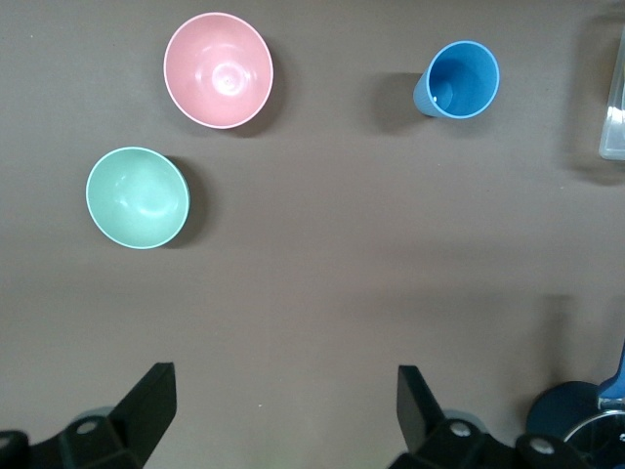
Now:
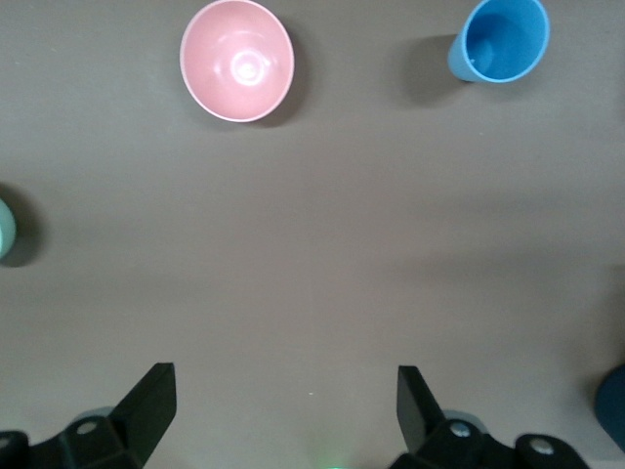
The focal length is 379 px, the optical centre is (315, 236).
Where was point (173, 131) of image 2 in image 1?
[147, 130]
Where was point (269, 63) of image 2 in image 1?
[249, 76]
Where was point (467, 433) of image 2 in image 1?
on the gripper
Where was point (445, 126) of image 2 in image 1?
[407, 154]
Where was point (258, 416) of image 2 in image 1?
[203, 427]
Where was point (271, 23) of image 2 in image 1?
[255, 41]
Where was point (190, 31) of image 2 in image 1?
[177, 37]
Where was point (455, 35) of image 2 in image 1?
[420, 74]
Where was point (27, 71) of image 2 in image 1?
[0, 53]
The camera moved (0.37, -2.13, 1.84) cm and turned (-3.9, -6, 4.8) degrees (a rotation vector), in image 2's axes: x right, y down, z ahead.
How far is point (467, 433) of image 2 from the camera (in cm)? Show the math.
Match in image 1: it moves with the camera, so can't triangulate
Depth by eye ≈ 10.1 cm
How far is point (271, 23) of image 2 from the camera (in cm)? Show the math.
Match in image 1: (255, 41)
Lens distortion: small
Corrected for the turn = (255, 41) rotated by (3.9, 6, -4.8) degrees = (276, 14)
Parallax in y = 14 - 23 = -9 px, too small to triangulate
Depth by eye ≈ 43.9 cm
